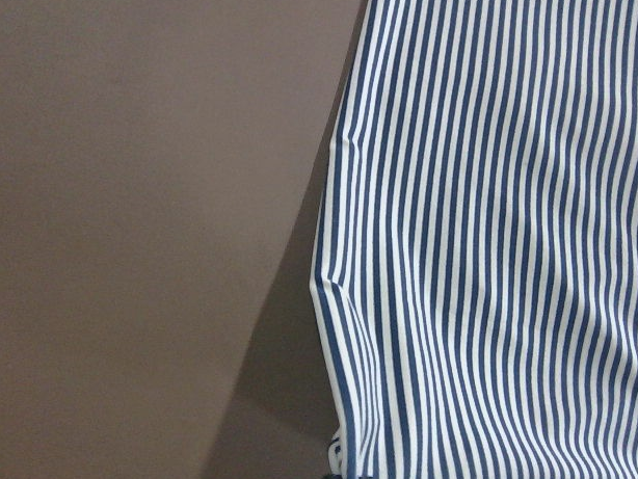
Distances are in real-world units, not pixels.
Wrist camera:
Going straight from the spot at pixel (92, 179) to the spot at pixel (121, 43) covers 6.6 centimetres.
From the spot at pixel (158, 272) to the spot at pixel (560, 145) it is 21.6 centimetres.
Relative to the camera, the spot at pixel (92, 179) sits at a depth of 22.2 centimetres.
